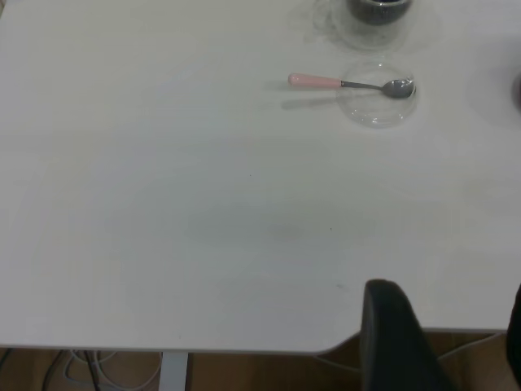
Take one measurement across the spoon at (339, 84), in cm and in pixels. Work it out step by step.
Actual size ~ 14.1 cm
Endpoints: (288, 82), (415, 89)
Apparent size = sqrt((415 - 288)**2 + (89 - 82)**2) = 127 px
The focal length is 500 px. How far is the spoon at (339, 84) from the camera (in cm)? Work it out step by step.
Depth = focal length * actual size / apparent size = 500 * 14.1 / 127 = 55.5 cm
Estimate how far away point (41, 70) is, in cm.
59.0
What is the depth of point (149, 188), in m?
0.520
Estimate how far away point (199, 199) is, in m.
0.514
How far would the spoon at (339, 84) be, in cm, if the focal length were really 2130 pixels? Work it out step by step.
Depth = focal length * actual size / apparent size = 2130 * 14.1 / 127 = 236.5 cm
